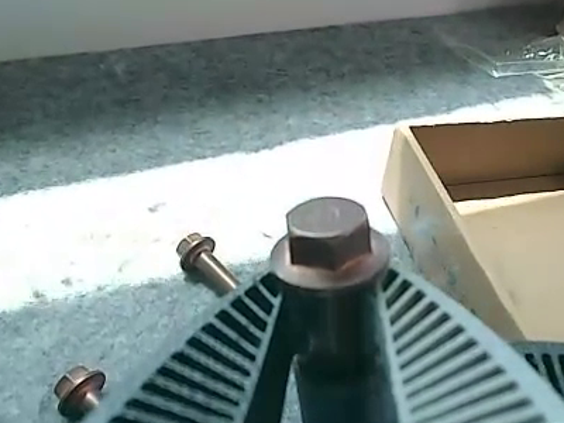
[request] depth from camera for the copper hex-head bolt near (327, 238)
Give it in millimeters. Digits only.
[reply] 111
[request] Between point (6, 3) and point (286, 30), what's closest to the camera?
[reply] point (6, 3)
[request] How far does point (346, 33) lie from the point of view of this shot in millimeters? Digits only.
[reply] 526
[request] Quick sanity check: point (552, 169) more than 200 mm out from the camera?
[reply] Yes.
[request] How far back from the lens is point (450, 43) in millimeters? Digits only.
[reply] 528
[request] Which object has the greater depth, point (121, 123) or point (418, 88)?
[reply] point (418, 88)
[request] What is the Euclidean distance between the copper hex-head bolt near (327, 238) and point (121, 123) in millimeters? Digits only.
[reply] 320
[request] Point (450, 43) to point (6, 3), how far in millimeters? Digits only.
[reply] 338
